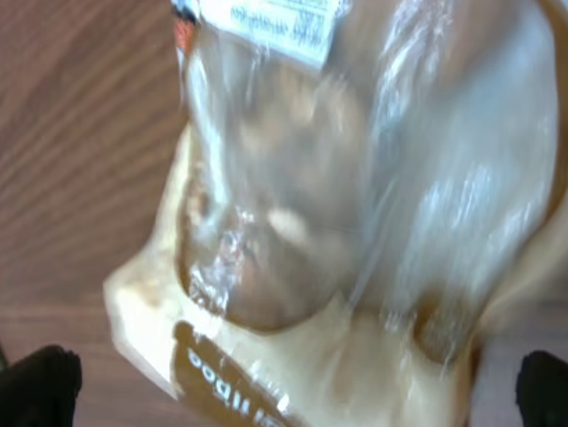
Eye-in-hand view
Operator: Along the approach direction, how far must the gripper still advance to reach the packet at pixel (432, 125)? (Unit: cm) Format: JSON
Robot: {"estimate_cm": 5.7}
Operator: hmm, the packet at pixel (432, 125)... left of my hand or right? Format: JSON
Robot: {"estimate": "right"}
